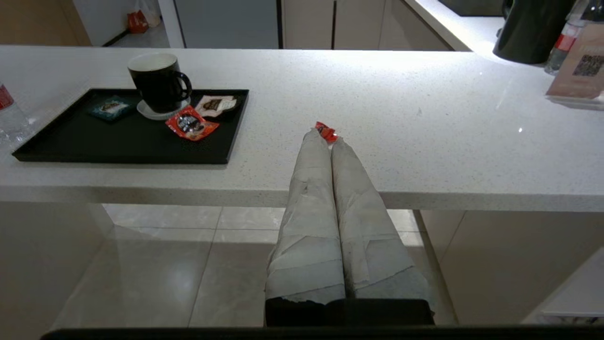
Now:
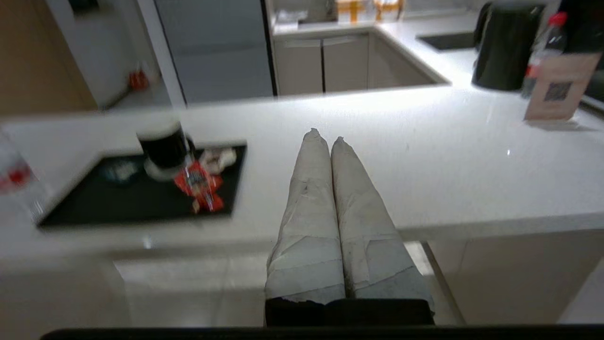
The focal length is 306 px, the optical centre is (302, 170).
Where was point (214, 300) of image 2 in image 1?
[203, 251]
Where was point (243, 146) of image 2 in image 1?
[244, 92]
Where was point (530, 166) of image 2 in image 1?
[548, 143]
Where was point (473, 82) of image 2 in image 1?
[495, 52]
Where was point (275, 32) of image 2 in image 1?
out of view
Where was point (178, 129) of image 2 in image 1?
[174, 63]
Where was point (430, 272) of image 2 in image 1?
[420, 243]
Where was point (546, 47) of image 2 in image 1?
[583, 17]
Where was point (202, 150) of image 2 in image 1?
[199, 92]
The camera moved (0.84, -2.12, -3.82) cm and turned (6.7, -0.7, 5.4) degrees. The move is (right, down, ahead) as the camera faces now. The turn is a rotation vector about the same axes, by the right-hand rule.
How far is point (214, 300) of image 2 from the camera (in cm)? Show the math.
In image 1: (203, 251)
Lens distortion: small
Without the rotation = (203, 251) rotated by (-6.7, 0.7, -5.4) degrees = (213, 300)
Shift in x = 213 - 214 = -1 px, too small to triangulate
Depth by eye ≈ 135.7 cm
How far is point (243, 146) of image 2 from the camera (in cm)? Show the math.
In image 1: (244, 92)
Lens distortion: small
Without the rotation = (244, 92) rotated by (-6.7, 0.7, -5.4) degrees = (244, 135)
Shift in y = 135 - 146 = -11 px
Pixels from centre = 135 - 170 = -35 px
Depth = (focal length × move down - pixels from centre × move ahead) / shift = (306 × (-2.12) - (-35) × (-3.82)) / (-11) = (-648.72 - 133.7) / (-11) = -782.42 / (-11) = 71.1 cm
